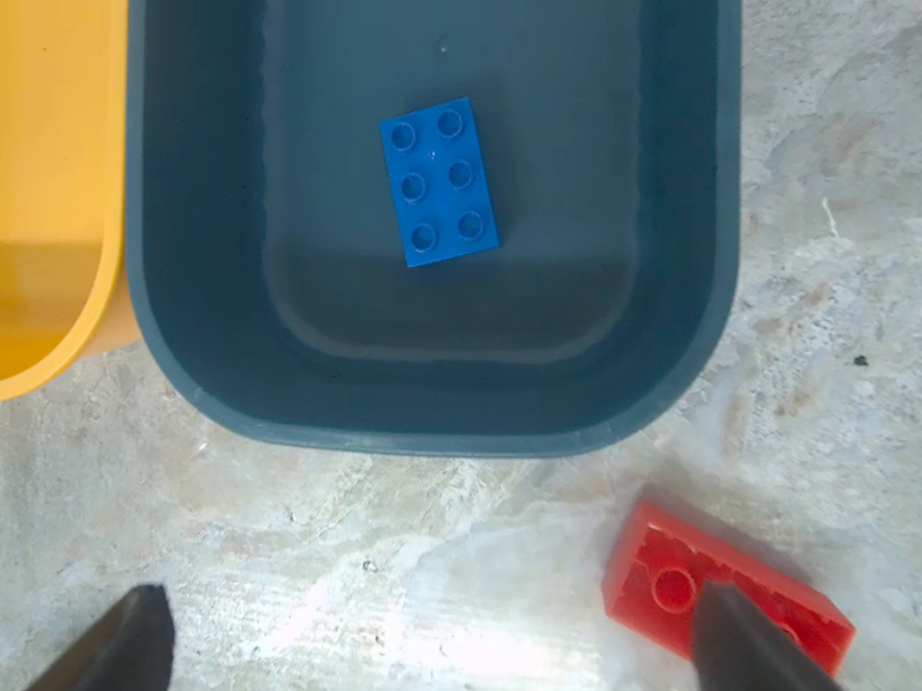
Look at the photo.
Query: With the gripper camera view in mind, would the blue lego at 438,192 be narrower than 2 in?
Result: Yep
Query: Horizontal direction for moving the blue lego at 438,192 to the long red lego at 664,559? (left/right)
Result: Right
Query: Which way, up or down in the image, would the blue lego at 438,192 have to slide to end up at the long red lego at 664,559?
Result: Down
